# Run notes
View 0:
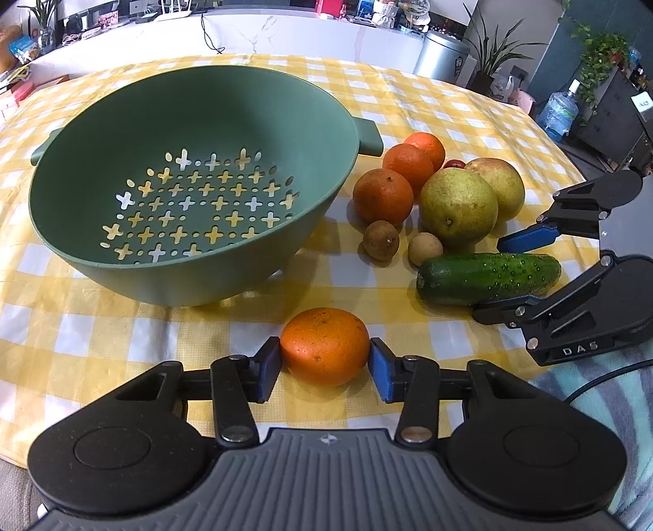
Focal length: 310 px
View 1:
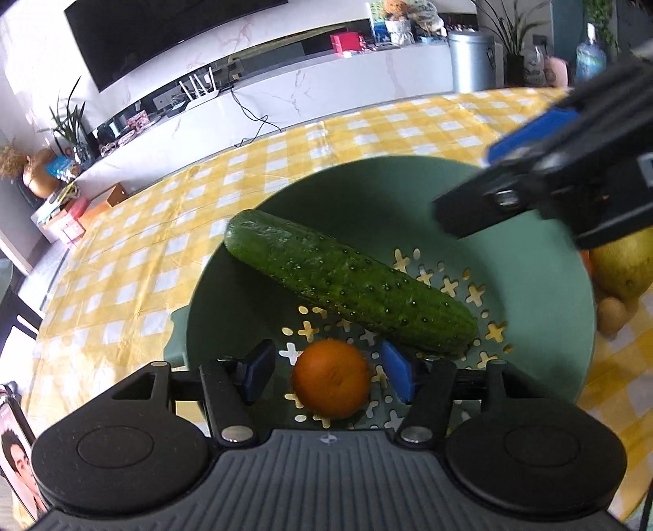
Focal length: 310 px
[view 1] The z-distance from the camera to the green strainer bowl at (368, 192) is 21 centimetres.
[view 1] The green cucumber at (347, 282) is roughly 4 centimetres across.
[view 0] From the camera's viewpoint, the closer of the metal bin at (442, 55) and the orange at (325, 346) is the orange.
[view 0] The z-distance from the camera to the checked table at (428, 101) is 42 centimetres.
